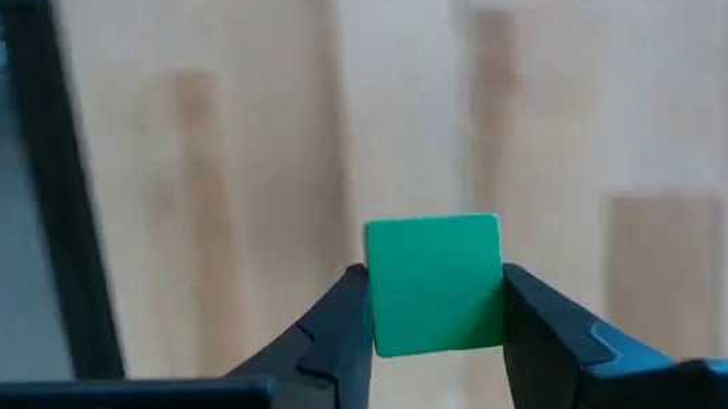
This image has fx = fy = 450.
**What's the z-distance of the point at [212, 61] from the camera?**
157 mm

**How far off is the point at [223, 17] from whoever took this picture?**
153 mm

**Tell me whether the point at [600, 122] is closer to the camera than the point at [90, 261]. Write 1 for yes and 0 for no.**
1

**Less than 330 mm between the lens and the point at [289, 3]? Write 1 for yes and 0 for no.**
1

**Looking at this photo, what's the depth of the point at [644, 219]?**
148 mm

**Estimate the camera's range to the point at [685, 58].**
138 mm

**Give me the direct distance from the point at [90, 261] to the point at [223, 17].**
104 mm

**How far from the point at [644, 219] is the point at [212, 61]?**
158 mm

